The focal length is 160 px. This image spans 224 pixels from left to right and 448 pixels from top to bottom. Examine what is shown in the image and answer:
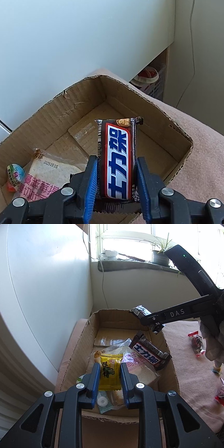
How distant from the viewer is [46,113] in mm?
209

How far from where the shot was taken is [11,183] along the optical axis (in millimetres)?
183

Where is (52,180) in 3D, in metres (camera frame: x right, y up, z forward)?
(-0.067, -0.074, 0.157)

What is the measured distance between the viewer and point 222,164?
170 mm

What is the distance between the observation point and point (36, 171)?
16.6cm

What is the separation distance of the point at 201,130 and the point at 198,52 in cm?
43.4

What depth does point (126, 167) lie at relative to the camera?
0.105 meters

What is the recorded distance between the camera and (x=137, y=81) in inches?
25.13

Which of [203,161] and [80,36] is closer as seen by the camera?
[203,161]

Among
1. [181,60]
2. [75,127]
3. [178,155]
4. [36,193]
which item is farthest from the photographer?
[181,60]

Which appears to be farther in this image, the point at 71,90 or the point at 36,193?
the point at 71,90

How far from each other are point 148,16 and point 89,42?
0.216 m

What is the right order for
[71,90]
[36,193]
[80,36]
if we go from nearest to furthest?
[36,193], [71,90], [80,36]

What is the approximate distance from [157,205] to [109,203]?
4.2cm

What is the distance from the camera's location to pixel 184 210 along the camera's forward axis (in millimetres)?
59

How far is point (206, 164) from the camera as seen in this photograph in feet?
0.578

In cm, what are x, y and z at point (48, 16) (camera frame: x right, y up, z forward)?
(-9.8, 14.9, 20.4)

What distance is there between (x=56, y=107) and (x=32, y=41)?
0.111 metres

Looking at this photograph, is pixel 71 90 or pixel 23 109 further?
pixel 23 109

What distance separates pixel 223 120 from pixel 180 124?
0.545 m

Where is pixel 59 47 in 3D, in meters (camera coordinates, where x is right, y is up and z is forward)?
(-0.090, 0.111, 0.251)

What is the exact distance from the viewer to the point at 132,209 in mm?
97

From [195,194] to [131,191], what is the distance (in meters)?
0.118
